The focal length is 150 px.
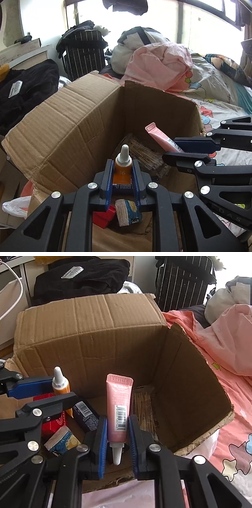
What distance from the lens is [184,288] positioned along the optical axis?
2.159 ft

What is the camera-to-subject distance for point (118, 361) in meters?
0.238

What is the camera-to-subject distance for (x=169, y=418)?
270mm

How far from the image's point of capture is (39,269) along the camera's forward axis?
299 mm

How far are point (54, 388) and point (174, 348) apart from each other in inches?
7.04

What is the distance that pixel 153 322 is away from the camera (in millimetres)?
207

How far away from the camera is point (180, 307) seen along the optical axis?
0.753 metres

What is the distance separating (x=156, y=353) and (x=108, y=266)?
288mm

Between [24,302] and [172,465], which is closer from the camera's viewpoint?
[172,465]

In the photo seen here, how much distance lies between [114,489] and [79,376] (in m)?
0.199

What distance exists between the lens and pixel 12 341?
41.3 cm

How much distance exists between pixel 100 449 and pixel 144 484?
0.177m

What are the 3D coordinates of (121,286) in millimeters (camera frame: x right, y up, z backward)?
(-8, 243, -320)

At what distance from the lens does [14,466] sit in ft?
0.175

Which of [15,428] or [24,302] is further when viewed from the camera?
[24,302]

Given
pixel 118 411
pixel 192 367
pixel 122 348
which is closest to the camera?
pixel 118 411

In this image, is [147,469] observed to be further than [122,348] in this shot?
No

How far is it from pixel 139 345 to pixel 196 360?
9.0cm

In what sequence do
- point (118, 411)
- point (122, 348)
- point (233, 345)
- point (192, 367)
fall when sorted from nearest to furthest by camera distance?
point (118, 411) → point (192, 367) → point (122, 348) → point (233, 345)

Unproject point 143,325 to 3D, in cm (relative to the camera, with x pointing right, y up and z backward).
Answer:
(2.6, 8.1, -20.2)

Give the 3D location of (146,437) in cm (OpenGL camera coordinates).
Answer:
(1.4, -3.7, -9.2)

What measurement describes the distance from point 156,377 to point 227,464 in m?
0.254

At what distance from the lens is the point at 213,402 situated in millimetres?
166
